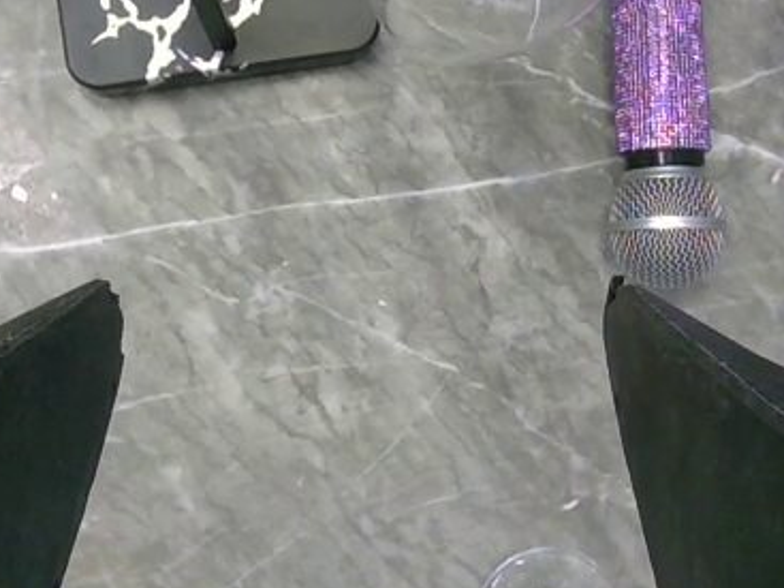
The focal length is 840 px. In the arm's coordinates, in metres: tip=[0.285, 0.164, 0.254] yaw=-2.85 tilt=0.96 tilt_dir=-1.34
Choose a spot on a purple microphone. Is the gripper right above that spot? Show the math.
Purple microphone: pixel (667, 212)
Where the gripper would land: (340, 283)
Error right in the picture ≈ 0.137 m
Error up in the picture ≈ 0.031 m
Picture right, in the arm's axes = (cos(yaw), sin(yaw)) = (cos(-2.85), sin(-2.85)) = (-0.958, -0.287)
Picture up, in the arm's axes = (-sin(yaw), cos(yaw)) = (0.287, -0.958)
Move = error right × picture right + error up × picture up = 0.137 × (-0.958, -0.287) + 0.031 × (0.287, -0.958) = (-0.122, -0.069) m
Goal = tip + move = (0.285, 0.164) + (-0.122, -0.069) = (0.163, 0.095) m
Distance to move = √((-0.122)² + (-0.069)²) = 0.140 m
Lined up (within 0.02 m)? 0.140 ≥ 0.02, so no
